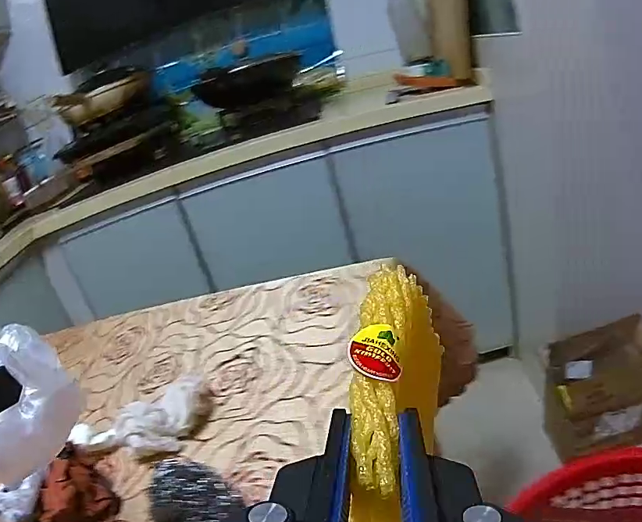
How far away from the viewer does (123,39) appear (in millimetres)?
1331

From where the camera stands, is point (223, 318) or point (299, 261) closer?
point (223, 318)

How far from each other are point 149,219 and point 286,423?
874 millimetres

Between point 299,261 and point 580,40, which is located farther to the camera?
point 299,261

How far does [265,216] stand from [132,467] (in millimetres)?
801

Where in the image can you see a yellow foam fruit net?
(394,358)

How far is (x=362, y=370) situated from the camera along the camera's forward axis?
0.123m

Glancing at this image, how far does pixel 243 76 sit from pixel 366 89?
0.459 m

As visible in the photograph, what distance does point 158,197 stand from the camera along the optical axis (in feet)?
3.592

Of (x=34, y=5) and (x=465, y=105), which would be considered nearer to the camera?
(x=465, y=105)

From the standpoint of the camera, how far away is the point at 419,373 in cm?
12.7

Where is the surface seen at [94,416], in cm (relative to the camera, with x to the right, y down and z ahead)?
(-24.0, 15.5, 44.4)

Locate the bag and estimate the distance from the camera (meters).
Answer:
(19, 412), 0.179 meters

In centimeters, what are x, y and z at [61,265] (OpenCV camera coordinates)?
(-69.7, -0.4, 115.5)

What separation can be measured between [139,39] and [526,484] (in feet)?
5.397

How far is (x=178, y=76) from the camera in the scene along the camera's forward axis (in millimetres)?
1495

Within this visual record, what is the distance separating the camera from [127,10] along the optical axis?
1.289 metres

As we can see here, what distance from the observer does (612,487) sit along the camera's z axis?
0.246 m

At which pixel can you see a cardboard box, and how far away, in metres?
[613, 390], 0.826 metres

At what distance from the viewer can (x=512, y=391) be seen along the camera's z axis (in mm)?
1191

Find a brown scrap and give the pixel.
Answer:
(74,498)

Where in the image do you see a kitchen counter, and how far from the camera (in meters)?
(223, 162), 1.066 meters
